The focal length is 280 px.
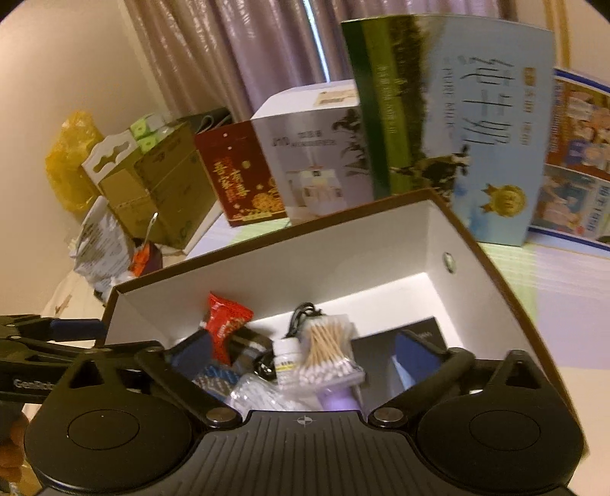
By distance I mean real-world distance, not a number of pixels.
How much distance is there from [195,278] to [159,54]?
168.7 cm

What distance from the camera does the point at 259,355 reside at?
27.9cm

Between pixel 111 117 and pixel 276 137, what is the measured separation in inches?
60.11

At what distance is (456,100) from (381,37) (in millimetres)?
90

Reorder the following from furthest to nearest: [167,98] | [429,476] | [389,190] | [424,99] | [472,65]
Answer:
[167,98]
[389,190]
[424,99]
[472,65]
[429,476]

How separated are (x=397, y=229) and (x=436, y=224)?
39mm

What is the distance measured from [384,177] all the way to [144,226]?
985 millimetres

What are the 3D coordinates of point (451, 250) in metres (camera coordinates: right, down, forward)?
(0.129, -0.011, 0.228)

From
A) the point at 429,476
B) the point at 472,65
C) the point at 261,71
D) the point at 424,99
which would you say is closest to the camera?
the point at 429,476

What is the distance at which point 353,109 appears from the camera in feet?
0.85

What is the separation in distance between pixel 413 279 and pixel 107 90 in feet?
5.81

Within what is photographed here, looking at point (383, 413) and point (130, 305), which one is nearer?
point (383, 413)

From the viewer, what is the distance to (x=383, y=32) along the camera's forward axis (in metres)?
0.18

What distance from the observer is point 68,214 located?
1118 mm

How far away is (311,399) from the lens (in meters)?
0.23

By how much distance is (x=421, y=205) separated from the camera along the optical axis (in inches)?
9.63

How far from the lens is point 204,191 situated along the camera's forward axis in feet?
3.92

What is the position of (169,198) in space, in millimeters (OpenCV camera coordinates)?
(-519, -249, 983)

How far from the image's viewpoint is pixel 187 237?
42.91 inches

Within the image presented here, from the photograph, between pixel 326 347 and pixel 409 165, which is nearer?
pixel 326 347

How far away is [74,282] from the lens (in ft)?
3.58

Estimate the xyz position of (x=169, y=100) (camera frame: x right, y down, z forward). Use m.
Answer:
(-0.821, -0.990, 1.384)

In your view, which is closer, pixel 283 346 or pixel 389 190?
pixel 283 346
